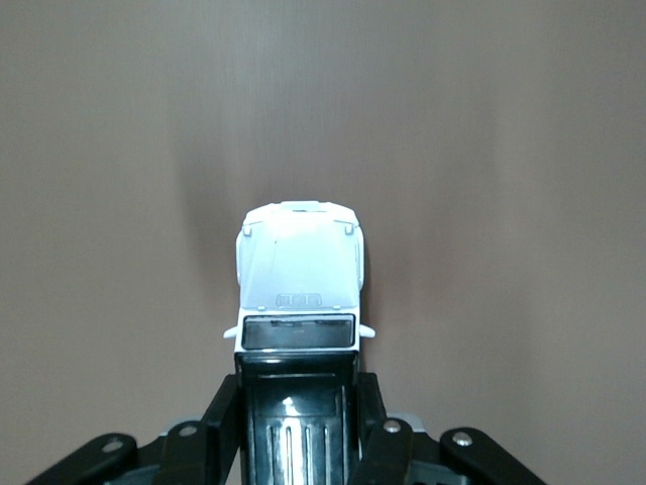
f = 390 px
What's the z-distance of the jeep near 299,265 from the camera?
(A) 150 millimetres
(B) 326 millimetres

(A)

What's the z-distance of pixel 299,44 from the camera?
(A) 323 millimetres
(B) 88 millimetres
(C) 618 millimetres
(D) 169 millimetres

(D)

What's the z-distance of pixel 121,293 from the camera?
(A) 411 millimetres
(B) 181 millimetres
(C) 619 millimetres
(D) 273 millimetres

(B)

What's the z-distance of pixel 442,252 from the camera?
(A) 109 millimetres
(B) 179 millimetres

(B)

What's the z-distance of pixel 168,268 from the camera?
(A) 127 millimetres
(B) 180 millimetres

(B)

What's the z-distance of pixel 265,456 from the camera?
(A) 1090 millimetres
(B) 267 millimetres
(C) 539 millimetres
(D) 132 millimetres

(D)

